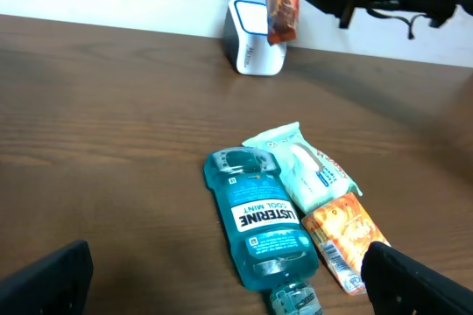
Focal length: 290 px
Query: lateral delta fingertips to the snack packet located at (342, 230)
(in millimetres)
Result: right: 99 mm
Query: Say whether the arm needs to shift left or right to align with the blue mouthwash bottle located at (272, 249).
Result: right
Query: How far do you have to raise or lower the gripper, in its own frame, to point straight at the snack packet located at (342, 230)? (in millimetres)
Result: down: 87 mm
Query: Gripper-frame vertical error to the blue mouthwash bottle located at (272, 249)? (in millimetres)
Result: down: 82 mm
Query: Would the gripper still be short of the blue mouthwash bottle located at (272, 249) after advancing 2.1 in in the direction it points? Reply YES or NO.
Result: YES
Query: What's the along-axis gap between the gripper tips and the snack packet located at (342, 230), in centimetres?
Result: approximately 11.6 cm
